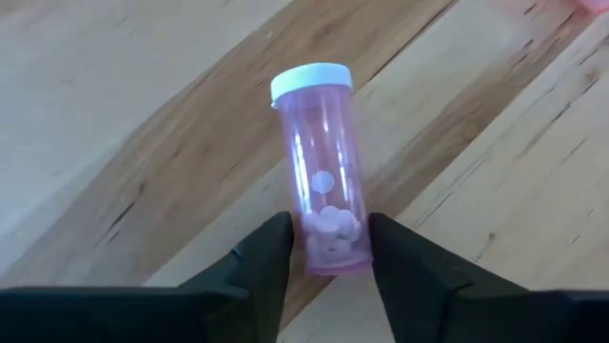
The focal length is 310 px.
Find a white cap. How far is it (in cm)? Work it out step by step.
Pixel: (322, 72)
Opposite edges: (271, 91), (349, 70)
Size in the image = √((349 − 271)² + (91 − 70)²) = 81 px
Real size ≈ 2.5 cm
Depth = focal length × real size ÷ size in the image = 310 × 2.5 ÷ 81 = 9.6 cm
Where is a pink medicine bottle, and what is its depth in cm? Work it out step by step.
Pixel: (311, 89)
Opposite edges: (308, 63), (332, 274)
Size in the image = √((332 − 308)² + (274 − 63)²) = 212 px
Real size ≈ 6.4 cm
Depth = focal length × real size ÷ size in the image = 310 × 6.4 ÷ 212 = 9.4 cm
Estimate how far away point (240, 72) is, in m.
0.12
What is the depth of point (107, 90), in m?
0.11
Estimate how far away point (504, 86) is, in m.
0.12
